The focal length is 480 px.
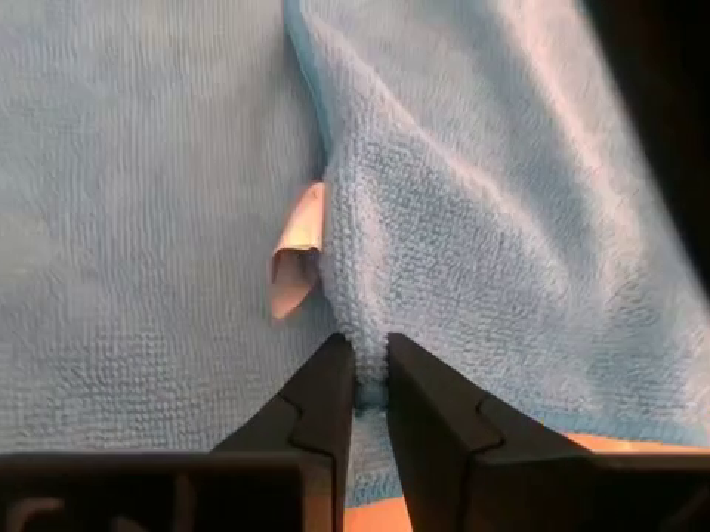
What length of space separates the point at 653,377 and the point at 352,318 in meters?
0.098

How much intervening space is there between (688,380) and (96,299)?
0.541ft

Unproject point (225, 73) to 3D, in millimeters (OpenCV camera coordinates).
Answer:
(-38, -57, 139)

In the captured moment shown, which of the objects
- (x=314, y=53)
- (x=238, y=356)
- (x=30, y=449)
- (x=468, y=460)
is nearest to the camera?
(x=468, y=460)

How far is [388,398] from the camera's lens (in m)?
0.099

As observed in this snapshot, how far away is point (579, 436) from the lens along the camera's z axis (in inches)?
5.41

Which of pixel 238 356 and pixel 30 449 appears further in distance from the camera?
pixel 238 356

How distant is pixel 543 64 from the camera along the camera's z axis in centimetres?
17.3

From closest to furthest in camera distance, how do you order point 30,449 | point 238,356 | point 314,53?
point 30,449 → point 238,356 → point 314,53

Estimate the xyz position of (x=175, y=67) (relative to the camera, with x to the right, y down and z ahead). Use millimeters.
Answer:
(-51, -56, 133)

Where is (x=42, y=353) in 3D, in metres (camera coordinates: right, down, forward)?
(-0.068, 0.019, 0.100)

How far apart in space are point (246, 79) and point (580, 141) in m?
0.114

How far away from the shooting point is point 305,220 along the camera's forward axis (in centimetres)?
11.9

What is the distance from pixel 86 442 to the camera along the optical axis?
0.099 meters

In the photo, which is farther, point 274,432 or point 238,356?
point 238,356

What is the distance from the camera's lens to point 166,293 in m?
0.113

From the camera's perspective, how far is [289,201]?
0.441ft

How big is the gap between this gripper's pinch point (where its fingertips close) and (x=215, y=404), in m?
0.040

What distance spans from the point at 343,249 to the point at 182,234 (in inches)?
1.61

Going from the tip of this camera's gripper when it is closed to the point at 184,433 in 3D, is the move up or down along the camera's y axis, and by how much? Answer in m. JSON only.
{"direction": "down", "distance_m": 0.019}

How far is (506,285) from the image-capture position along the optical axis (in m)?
0.137

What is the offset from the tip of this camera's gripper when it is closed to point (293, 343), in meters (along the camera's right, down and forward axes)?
(-0.021, 0.001, 0.013)

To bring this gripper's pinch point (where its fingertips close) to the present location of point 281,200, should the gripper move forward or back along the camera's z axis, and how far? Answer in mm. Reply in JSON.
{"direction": "forward", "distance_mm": 24}

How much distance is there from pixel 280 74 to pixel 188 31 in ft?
0.095

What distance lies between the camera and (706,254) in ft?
0.576

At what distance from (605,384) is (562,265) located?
0.119 feet

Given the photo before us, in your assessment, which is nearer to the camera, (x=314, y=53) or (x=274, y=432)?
(x=274, y=432)
